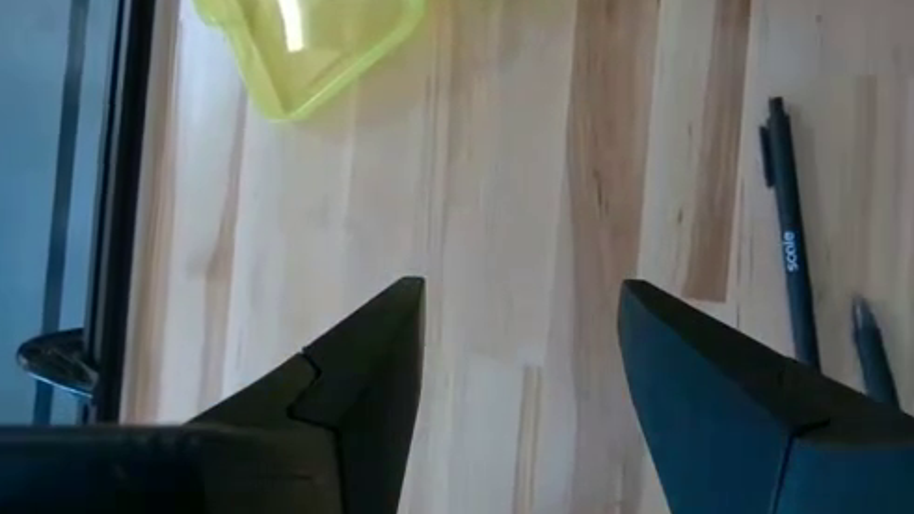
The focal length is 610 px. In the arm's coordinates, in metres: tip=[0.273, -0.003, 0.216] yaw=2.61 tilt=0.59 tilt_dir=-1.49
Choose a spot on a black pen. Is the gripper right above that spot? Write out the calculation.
Black pen: pixel (777, 129)
Spot straight below the gripper: (649, 293)
Offset right in the picture ~ 0.063 m
Offset up in the picture ~ 0.079 m
Picture right, in the arm's axes = (cos(yaw), sin(yaw)) = (cos(2.61), sin(2.61)) = (-0.862, 0.507)
Picture up, in the arm's axes = (-sin(yaw), cos(yaw)) = (-0.507, -0.862)
Move = offset right * picture right + offset up * picture up = 0.063 * (-0.862, 0.507) + 0.079 * (-0.507, -0.862) = (-0.094, -0.036) m
Target = tip + move = (0.273, -0.003) + (-0.094, -0.036) = (0.179, -0.039) m
Distance to move = sqrt((-0.094)**2 + (-0.036)**2) = 0.101 m
Lined up (within 0.02 m)? 0.101 >= 0.02, so no
